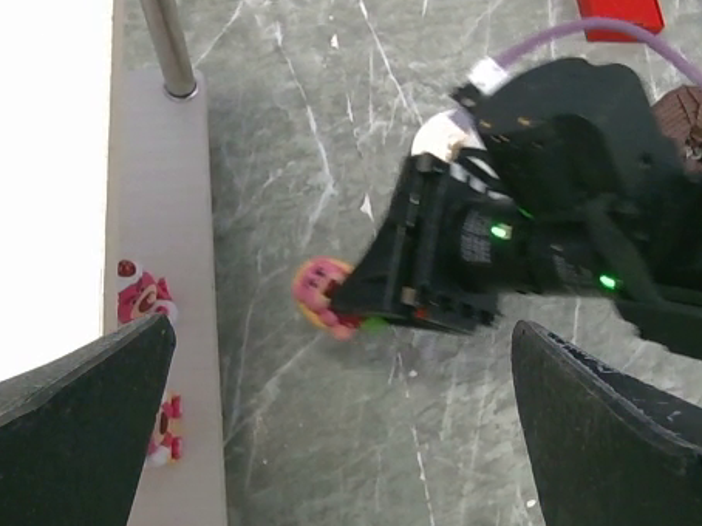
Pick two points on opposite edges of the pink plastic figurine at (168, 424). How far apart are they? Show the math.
Actual size ≈ 4.7 cm
Opposite edges: (162, 464), (174, 395)
Size in pixels = sqrt((174 - 162)^2 + (464 - 395)^2) = 70 px
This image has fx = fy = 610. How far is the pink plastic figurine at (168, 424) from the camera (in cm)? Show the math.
Depth = focal length * actual size / size in pixels = 610 * 4.7 / 70 = 41.0 cm
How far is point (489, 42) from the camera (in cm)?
66.8
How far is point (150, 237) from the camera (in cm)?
47.7
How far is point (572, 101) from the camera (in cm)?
24.3
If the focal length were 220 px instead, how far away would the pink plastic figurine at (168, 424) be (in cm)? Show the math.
Depth = focal length * actual size / size in pixels = 220 * 4.7 / 70 = 14.8 cm
